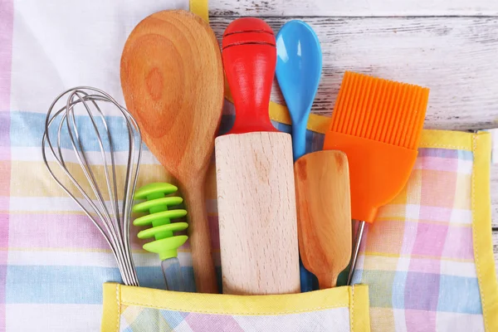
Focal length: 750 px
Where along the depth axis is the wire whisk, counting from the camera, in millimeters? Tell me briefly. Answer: Close to 465 millimeters.
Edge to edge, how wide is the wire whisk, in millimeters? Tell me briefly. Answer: My estimate is 57 millimeters.
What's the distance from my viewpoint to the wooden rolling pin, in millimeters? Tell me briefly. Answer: Estimated at 429 millimeters.
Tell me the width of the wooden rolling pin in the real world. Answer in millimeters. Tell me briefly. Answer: Around 43 millimeters across.
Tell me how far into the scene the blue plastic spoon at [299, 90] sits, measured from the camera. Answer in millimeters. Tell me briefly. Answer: Somewhere near 478 millimeters.
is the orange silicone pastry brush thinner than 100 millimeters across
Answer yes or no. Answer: yes
